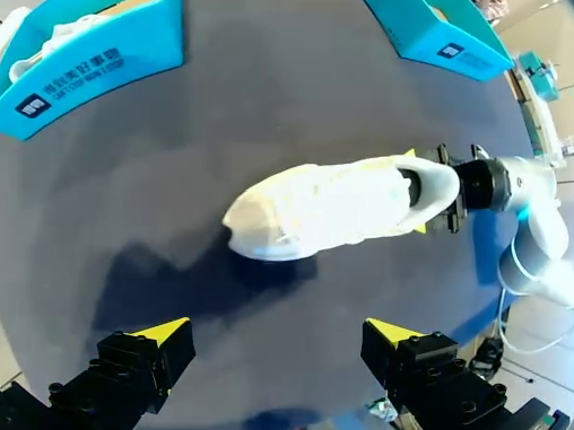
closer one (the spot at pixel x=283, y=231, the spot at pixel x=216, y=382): the spot at pixel x=283, y=231
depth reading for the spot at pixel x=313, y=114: 32.7 centimetres
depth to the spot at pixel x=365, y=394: 32.5 centimetres
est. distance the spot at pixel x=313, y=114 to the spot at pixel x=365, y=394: 48.0 centimetres
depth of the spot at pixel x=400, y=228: 24.1 centimetres
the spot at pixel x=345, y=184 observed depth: 23.6 centimetres
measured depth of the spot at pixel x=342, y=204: 23.2 centimetres
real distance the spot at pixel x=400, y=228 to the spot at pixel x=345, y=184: 8.0 centimetres
